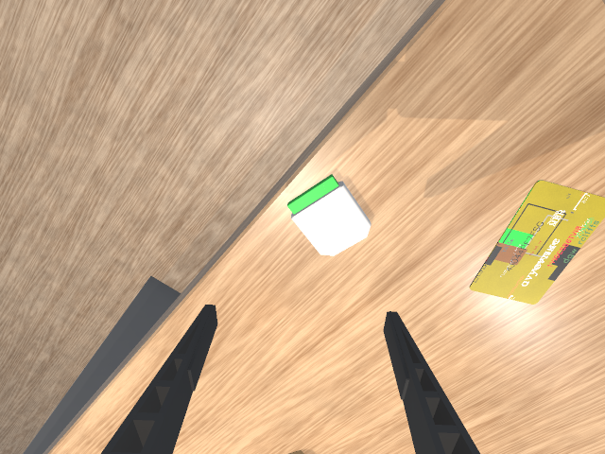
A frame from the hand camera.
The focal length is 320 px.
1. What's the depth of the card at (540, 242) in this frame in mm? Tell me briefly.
Looks like 213 millimetres.
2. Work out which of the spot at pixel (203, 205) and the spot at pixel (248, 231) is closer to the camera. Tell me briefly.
It looks like the spot at pixel (248, 231) is nearer.
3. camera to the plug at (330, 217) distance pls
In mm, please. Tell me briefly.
Somewhere near 197 millimetres.
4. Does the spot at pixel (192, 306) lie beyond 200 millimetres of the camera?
yes
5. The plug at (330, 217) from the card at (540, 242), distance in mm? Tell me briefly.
Estimated: 141 millimetres.
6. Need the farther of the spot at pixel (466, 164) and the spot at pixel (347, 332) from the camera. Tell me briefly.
the spot at pixel (347, 332)
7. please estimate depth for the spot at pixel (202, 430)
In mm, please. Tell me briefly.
I'd say 323 millimetres.
